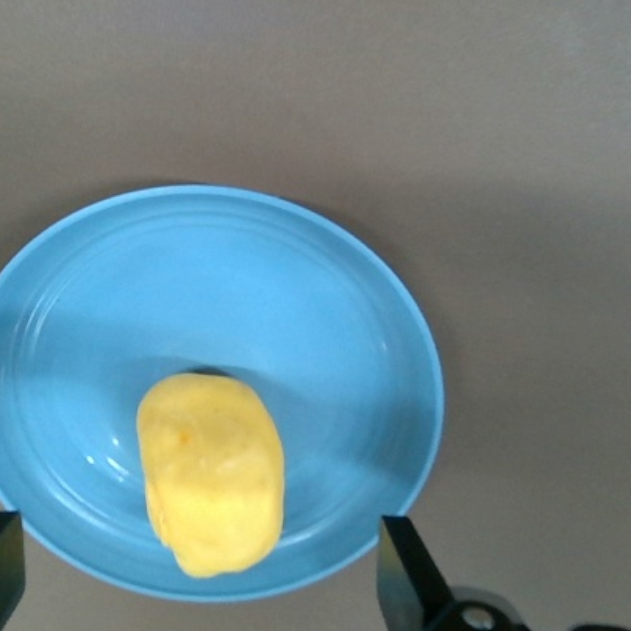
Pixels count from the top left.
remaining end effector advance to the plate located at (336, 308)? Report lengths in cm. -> 8.7 cm
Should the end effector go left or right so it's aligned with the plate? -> right
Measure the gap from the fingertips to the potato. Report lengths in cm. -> 7.0 cm
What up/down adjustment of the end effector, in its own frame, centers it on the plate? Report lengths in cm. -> up by 5.0 cm
